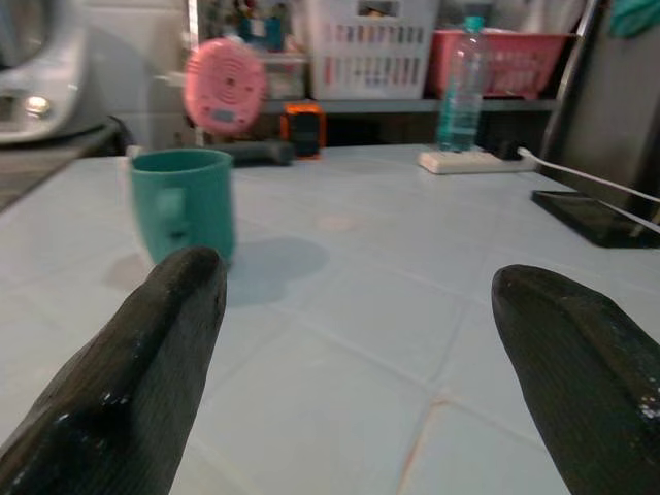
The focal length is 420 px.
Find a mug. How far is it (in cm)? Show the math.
Position in the image: (184, 206)
Opposite edges: (132, 206), (233, 206)
Size in pixels = 233 − 132 = 101 px
Physical size ≈ 7.6 cm
Distance = focal length × physical size ÷ size in pixels = 420 × 7.6 ÷ 101 = 31.6 cm
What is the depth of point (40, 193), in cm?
55.0
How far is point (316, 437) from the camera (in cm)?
21.3
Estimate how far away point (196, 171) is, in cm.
29.6
